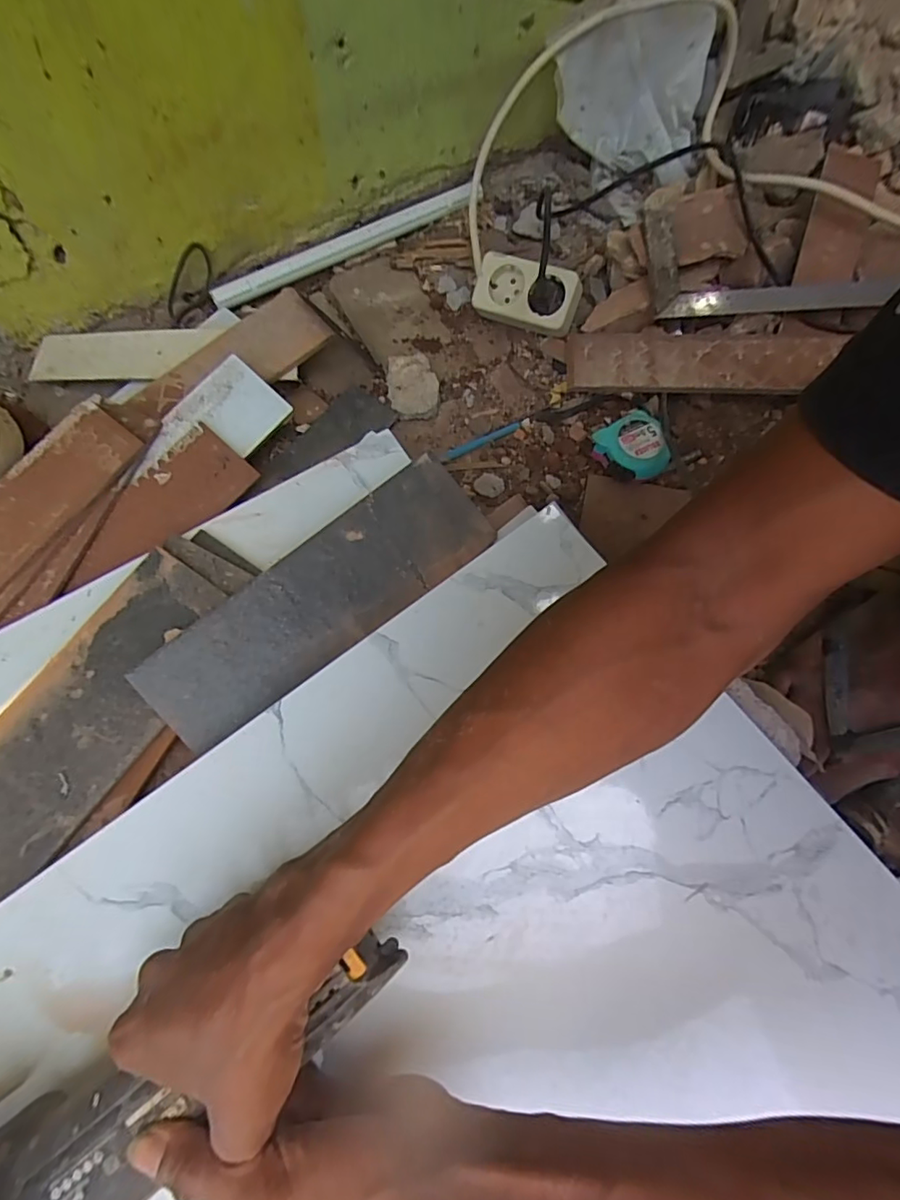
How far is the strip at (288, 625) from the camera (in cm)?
42.6
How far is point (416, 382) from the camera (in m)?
0.55
